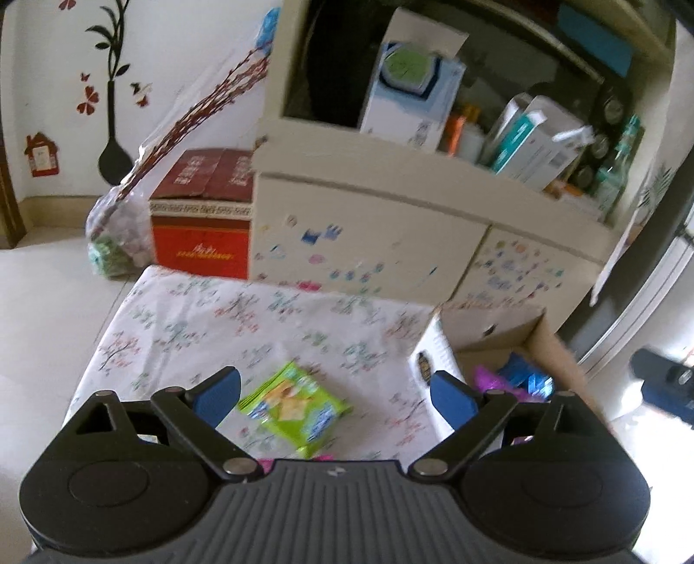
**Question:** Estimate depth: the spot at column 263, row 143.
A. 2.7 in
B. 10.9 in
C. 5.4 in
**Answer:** B.

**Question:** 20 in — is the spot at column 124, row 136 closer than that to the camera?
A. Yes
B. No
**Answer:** B.

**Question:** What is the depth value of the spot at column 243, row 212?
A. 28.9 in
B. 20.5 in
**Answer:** B.

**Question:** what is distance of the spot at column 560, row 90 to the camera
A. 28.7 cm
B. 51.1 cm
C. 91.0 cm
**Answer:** A.

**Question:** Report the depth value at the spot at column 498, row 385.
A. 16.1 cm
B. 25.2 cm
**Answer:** B.

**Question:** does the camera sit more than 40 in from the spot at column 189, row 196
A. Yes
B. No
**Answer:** B.

